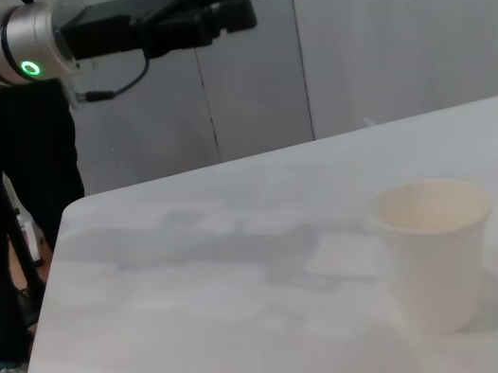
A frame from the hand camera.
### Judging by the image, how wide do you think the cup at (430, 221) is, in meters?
Close to 0.06 m.

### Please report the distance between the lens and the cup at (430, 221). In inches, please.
Somewhere near 16 in.

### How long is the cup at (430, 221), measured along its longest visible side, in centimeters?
Best guess, 10 cm.

